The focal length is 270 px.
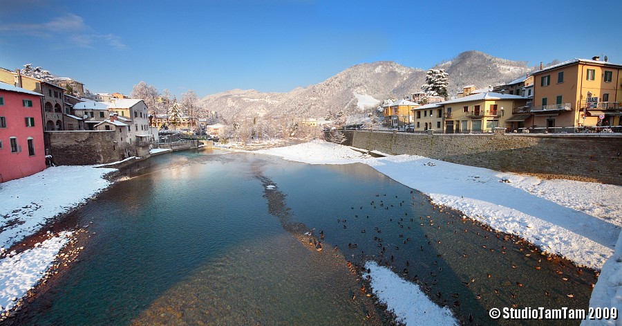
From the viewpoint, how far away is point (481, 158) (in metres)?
26.3

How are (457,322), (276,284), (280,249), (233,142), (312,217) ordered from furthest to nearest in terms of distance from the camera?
1. (233,142)
2. (312,217)
3. (280,249)
4. (276,284)
5. (457,322)

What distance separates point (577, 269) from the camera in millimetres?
10719

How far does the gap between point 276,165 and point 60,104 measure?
100ft

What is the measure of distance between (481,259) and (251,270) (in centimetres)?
978

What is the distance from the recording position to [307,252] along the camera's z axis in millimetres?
12922

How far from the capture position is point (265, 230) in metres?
15.6

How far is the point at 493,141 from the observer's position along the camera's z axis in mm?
25422

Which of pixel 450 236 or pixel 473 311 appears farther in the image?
pixel 450 236

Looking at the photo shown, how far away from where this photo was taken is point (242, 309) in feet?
30.2

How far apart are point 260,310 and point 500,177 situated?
72.2 ft

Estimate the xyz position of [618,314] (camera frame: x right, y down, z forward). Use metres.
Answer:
(4.52, 2.23, 4.03)

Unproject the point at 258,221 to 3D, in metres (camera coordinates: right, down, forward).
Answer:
(-3.25, 3.61, 16.83)

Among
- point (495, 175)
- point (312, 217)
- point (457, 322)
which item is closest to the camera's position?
point (457, 322)

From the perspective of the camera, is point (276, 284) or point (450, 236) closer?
point (276, 284)

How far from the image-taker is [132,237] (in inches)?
584

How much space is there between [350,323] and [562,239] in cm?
1136

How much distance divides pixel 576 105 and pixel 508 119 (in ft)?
23.6

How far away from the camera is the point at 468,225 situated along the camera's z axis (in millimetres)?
15359

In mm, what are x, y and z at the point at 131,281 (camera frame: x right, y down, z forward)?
(-7080, 4665, 10805)

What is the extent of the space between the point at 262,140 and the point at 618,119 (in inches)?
2574

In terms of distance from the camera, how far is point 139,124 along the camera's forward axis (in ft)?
156

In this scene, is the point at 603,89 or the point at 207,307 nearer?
the point at 207,307
